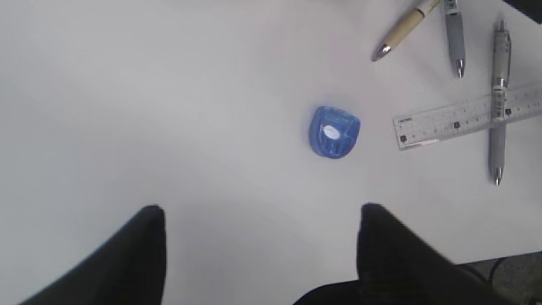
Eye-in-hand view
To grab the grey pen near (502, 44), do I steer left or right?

right

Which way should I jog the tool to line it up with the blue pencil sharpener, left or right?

right

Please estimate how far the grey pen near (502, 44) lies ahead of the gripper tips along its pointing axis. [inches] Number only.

11.7

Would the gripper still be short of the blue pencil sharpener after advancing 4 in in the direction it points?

Yes.

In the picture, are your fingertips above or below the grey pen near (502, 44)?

Below.

